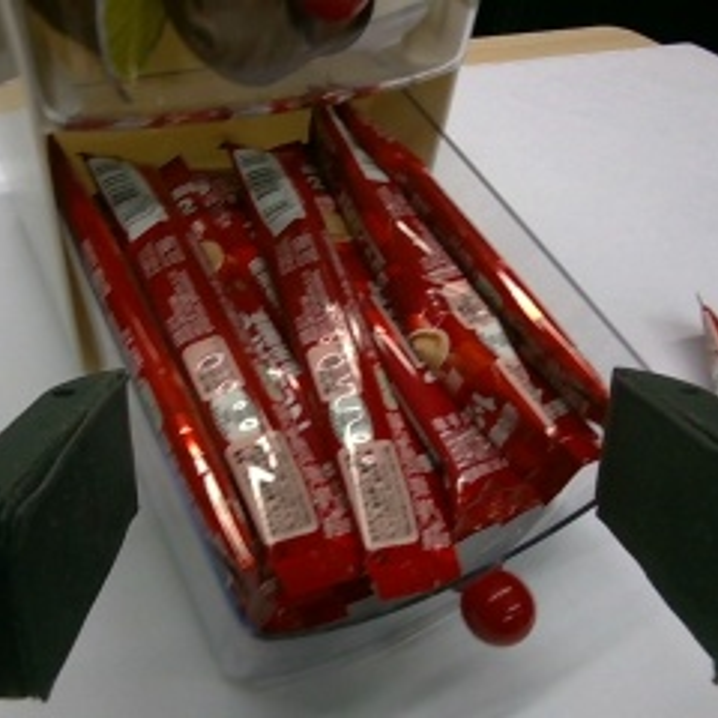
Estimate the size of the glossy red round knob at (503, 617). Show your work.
True size ≈ 1.6 cm
Edge pixels: (482, 576), (516, 643)
Apparent size = √((516 - 482)² + (643 - 576)²) = 75 px
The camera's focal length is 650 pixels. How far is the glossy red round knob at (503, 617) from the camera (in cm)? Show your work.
Distance from the camera = focal length × true size / apparent size = 650 × 1.6 / 75 = 13.9 cm
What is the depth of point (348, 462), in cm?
15.2
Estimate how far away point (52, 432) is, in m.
0.077
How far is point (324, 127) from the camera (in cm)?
21.4
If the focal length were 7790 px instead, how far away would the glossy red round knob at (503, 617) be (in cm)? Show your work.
Distance from the camera = focal length × true size / apparent size = 7790 × 1.6 / 75 = 166.2 cm
